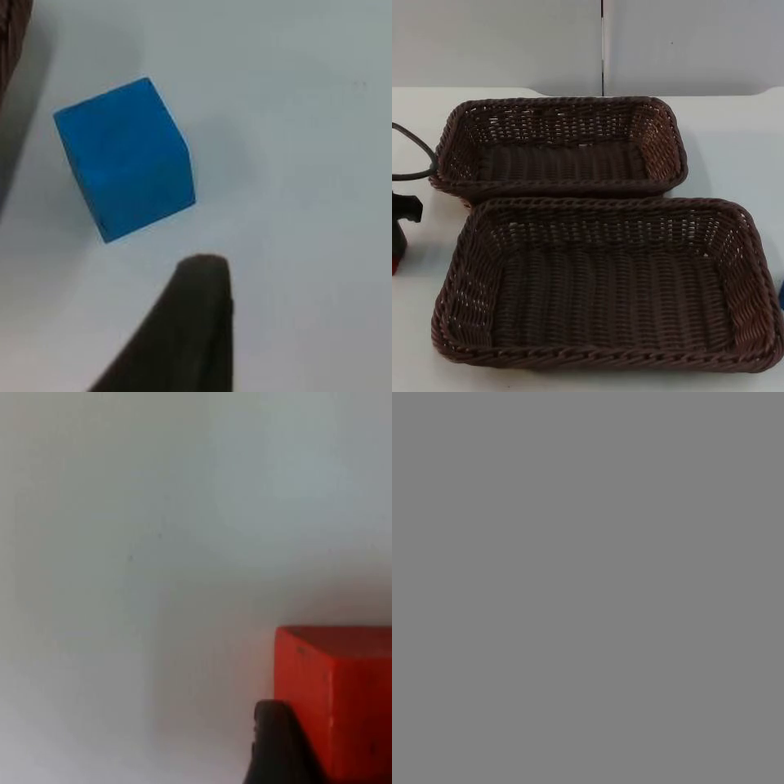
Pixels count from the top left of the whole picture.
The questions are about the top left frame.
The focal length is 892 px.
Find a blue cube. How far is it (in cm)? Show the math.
Pixel: (125, 156)
Endpoints: (102, 95), (157, 221)
Apparent size = sqrt((157 - 102)**2 + (221 - 95)**2) = 137 px
True size ~ 6.8 cm
Depth = focal length * true size / apparent size = 892 * 6.8 / 137 = 44.3 cm
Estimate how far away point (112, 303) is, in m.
0.415
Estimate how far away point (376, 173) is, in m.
0.458
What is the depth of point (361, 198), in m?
0.449
